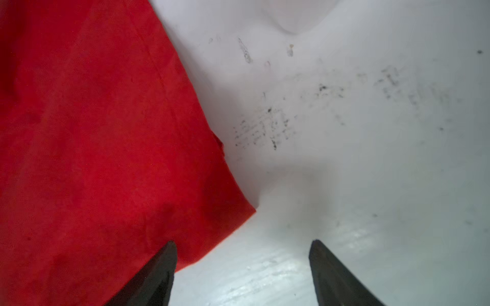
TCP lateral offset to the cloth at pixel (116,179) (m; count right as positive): -0.110
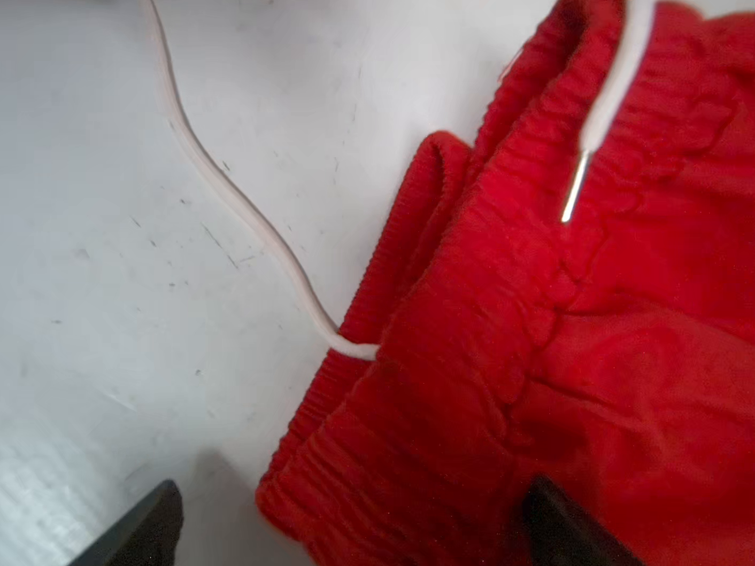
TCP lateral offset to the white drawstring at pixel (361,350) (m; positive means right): 0.003
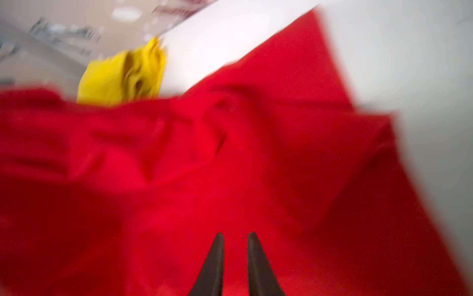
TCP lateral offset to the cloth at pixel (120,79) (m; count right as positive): -0.212
